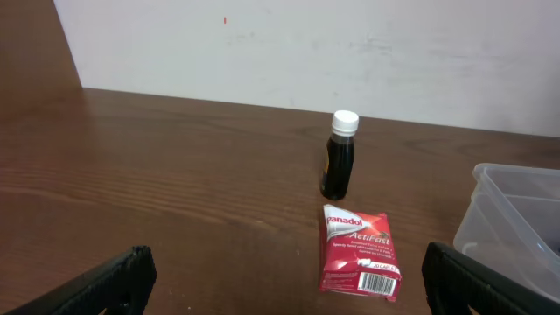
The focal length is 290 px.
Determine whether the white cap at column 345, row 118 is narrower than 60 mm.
yes

